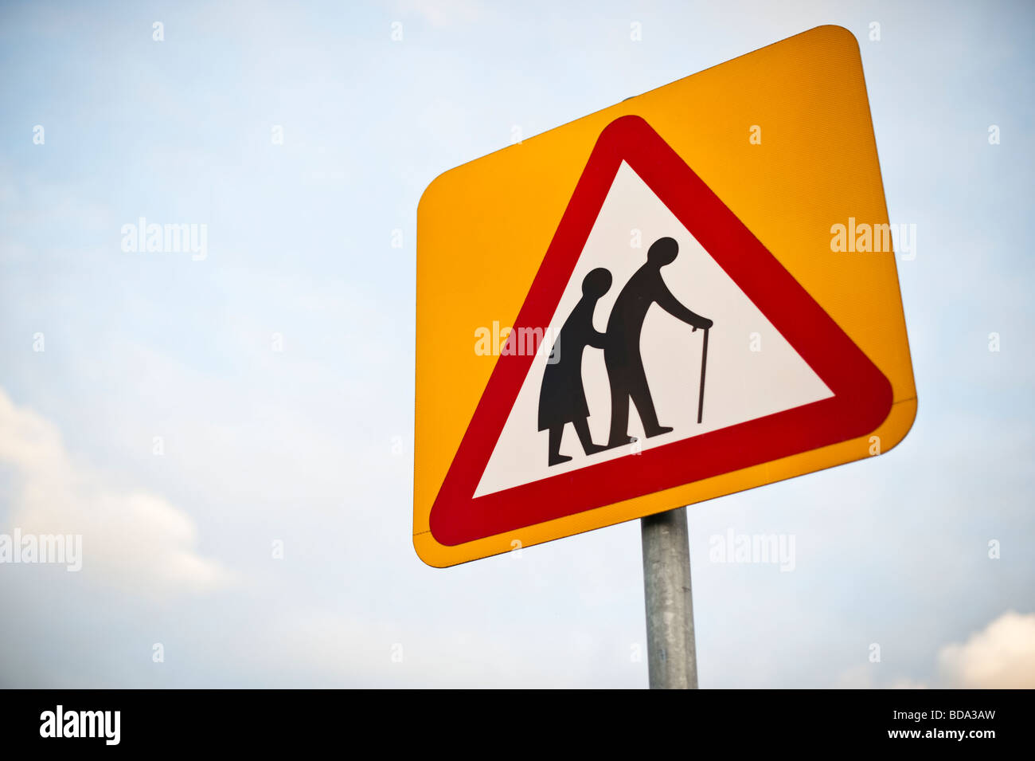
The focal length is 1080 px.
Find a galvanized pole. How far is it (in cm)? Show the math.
Pixel: (669, 601)
Edge pixels: (665, 514), (673, 688)
Size in pixels = sqrt((673 - 665)**2 + (688 - 514)**2) = 174 px
True size ~ 28.0 cm
Depth = focal length * true size / size in pixels = 1080 * 28.0 / 174 = 173.8 cm
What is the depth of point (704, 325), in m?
1.931
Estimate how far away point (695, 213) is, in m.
2.025
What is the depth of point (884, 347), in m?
1.775
